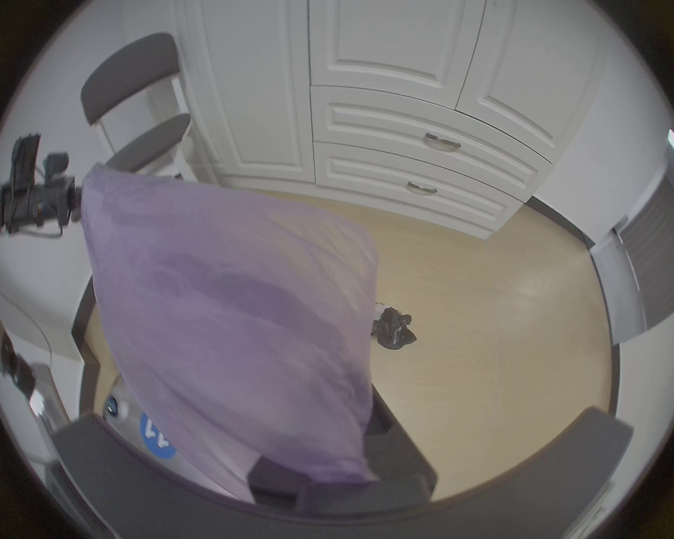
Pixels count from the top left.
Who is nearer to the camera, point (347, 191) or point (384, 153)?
point (384, 153)
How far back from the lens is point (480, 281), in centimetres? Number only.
59.9
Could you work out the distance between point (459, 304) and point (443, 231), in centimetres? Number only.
32.3
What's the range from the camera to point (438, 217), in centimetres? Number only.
68.1
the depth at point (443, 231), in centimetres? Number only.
70.7
